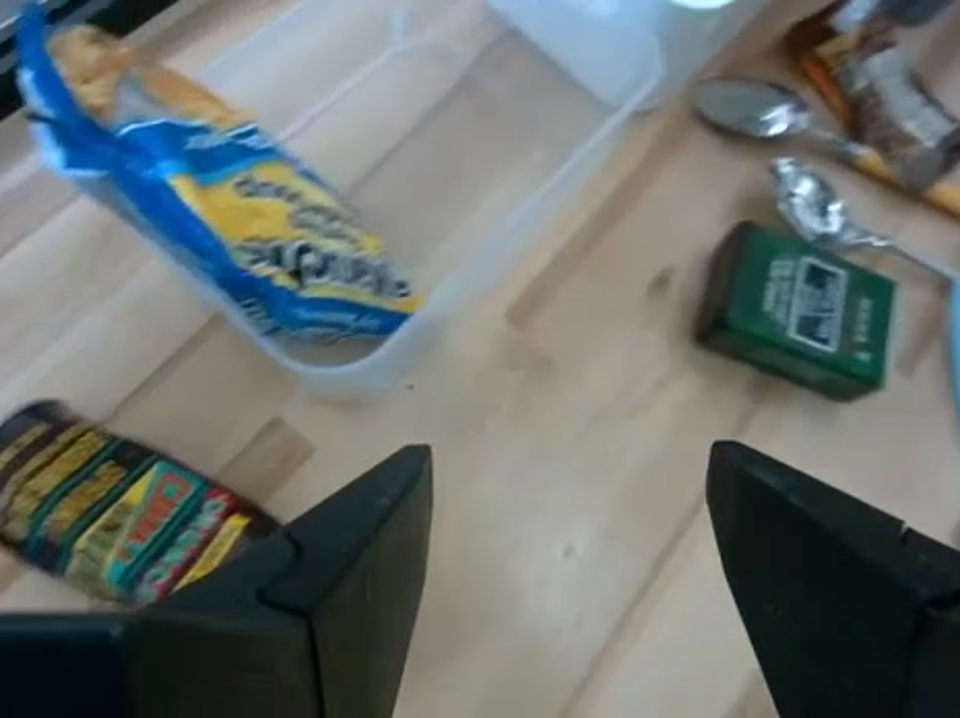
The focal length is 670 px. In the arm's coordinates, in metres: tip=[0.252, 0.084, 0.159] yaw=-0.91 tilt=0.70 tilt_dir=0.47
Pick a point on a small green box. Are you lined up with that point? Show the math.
Small green box: at (797, 304)
Spot straight below the gripper: (469, 540)
Offset right in the picture ≈ 0.143 m
Offset up in the picture ≈ 0.101 m
Picture right, in the arm's axes = (cos(yaw), sin(yaw)) = (cos(-0.91), sin(-0.91)) = (0.614, -0.790)
Picture up, in the arm's axes = (-sin(yaw), cos(yaw)) = (0.790, 0.614)
Move = offset right × picture right + offset up × picture up = 0.143 × (0.614, -0.790) + 0.101 × (0.790, 0.614) = (0.168, -0.051) m
Goal = tip + move = (0.252, 0.084) + (0.168, -0.051) = (0.420, 0.033) m
Distance to move = √(0.168² + (-0.051)²) = 0.176 m
Lined up (within 0.02 m)? 0.176 ≥ 0.02, so no
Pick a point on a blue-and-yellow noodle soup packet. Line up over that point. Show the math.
Blue-and-yellow noodle soup packet: at (168, 153)
Spot straight below the gripper: (469, 540)
Offset right in the picture ≈ -0.095 m
Offset up in the picture ≈ 0.091 m
Picture right, in the arm's axes = (cos(yaw), sin(yaw)) = (cos(-0.91), sin(-0.91)) = (0.614, -0.790)
Picture up, in the arm's axes = (-sin(yaw), cos(yaw)) = (0.790, 0.614)
Move = offset right × picture right + offset up × picture up = -0.095 × (0.614, -0.790) + 0.091 × (0.790, 0.614) = (0.014, 0.131) m
Goal = tip + move = (0.252, 0.084) + (0.014, 0.131) = (0.266, 0.215) m
Distance to move = √(0.014² + 0.131²) = 0.132 m
Already lined up (within 0.02 m)? 0.132 ≥ 0.02, so no
